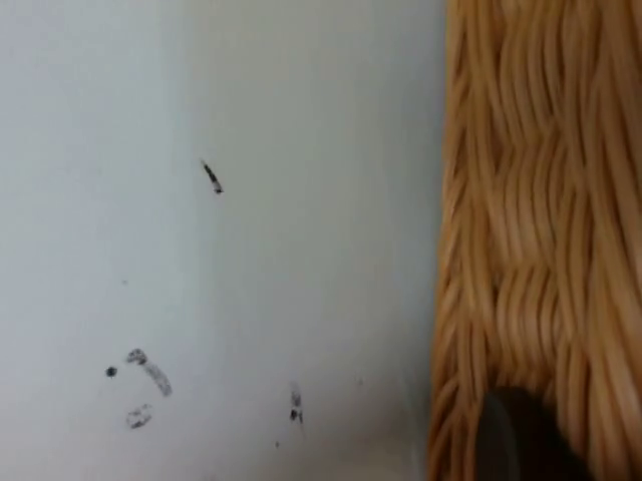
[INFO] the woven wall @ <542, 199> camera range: 11.5 cm
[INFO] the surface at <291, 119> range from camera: 14.8 cm
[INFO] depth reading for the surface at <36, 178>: 11.4 cm
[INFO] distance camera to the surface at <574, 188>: 10.5 cm
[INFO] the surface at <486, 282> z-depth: 12.8 cm
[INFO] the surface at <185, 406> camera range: 12.8 cm
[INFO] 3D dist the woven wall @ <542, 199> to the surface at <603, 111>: 2.0 cm
